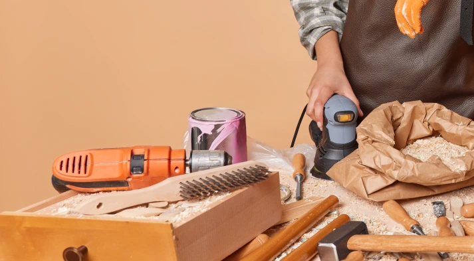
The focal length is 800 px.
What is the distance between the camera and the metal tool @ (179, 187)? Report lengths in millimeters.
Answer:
around 1258 millimeters
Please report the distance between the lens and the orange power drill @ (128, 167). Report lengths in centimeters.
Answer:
around 129.2 centimeters
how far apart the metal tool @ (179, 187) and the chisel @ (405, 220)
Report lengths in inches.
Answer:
around 15.7 inches
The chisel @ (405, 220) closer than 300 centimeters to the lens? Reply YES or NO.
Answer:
YES
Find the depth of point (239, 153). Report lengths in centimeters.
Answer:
around 155.9 centimeters
